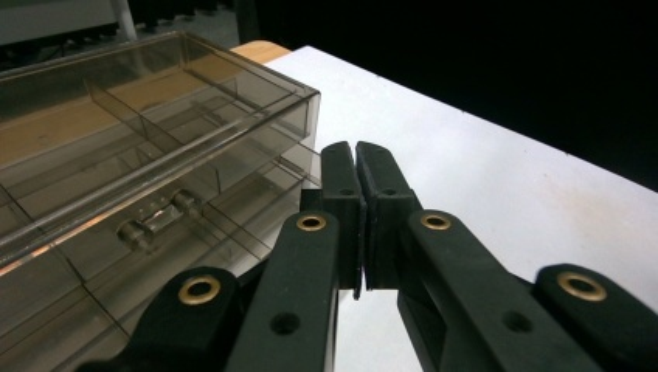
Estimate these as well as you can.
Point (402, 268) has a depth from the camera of 0.082 m.
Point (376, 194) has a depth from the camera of 0.085 m.
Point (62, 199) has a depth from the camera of 0.164 m.
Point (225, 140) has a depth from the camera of 0.166 m.
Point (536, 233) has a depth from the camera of 0.292 m.
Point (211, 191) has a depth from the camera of 0.177 m.
